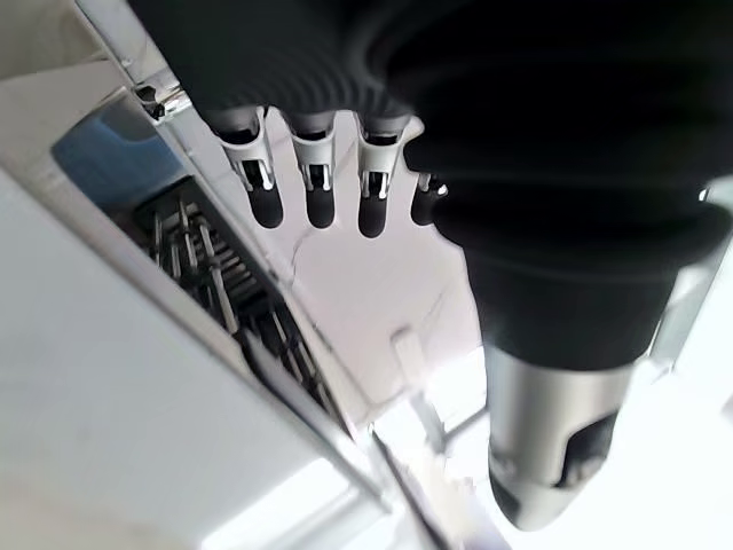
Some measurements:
### I'd like the distance from the camera to the spot at pixel (402, 298). (in cm) Number only.
89.7

### Give me the depth of the spot at pixel (84, 484). (in cm) Number only.
12.4

### Of the spot at pixel (140, 340) and the spot at pixel (430, 343), which one is farther from the camera?
spot at pixel (430, 343)

